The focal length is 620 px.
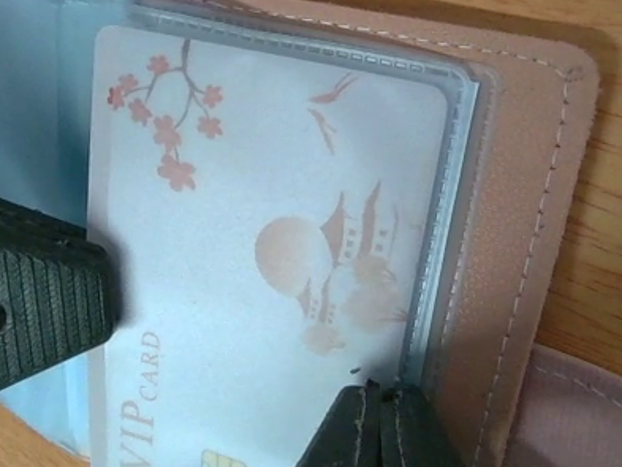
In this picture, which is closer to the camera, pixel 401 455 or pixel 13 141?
pixel 401 455

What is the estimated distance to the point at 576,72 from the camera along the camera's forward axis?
73 millimetres

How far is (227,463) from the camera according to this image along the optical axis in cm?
11.0

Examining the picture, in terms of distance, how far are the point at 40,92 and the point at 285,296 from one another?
0.062 metres

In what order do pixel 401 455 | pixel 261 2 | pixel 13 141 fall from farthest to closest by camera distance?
pixel 13 141
pixel 261 2
pixel 401 455

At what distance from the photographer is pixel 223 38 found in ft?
0.301

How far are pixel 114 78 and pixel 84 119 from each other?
0.062 ft

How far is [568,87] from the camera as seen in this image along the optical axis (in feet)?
0.241

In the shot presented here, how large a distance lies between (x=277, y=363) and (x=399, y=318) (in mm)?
22

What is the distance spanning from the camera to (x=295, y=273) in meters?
0.094

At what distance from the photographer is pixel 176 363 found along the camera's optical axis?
10.9cm

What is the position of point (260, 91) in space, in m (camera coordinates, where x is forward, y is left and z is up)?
(0.090, 0.007, 0.020)

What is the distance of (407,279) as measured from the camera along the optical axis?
0.088 meters

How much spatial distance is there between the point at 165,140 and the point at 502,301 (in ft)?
0.182

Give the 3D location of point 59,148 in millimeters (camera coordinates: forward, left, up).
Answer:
(119, 46, 16)

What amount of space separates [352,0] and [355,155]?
24 mm

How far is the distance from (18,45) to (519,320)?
0.100 m

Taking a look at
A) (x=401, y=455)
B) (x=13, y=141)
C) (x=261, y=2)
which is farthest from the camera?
(x=13, y=141)

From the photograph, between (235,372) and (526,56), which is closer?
(526,56)

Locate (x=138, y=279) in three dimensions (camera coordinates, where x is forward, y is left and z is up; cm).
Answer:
(10.7, 2.8, -0.7)

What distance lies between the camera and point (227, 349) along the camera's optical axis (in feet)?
0.339

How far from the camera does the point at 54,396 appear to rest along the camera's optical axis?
13.3cm

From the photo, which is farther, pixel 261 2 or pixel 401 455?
pixel 261 2
